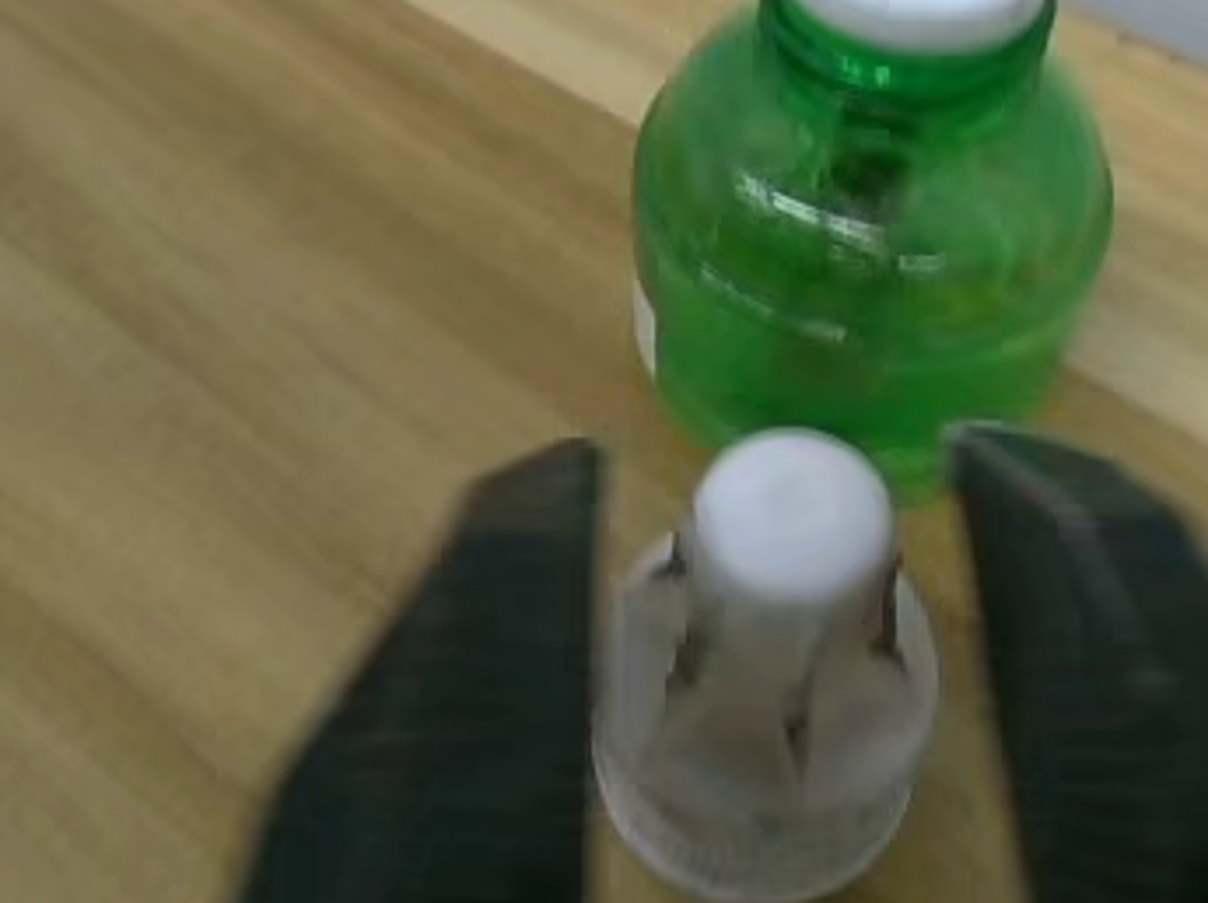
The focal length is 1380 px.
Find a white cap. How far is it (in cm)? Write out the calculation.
Position in the image: (793, 530)
Edge pixels: (695, 523), (894, 523)
Apparent span = 894 - 695 = 199 px
Real span ≈ 1.3 cm
Distance from the camera = focal length * real span / apparent span = 1380 * 1.3 / 199 = 9.0 cm
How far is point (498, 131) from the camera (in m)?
0.170
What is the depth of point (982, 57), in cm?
10.7
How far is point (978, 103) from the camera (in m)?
0.110
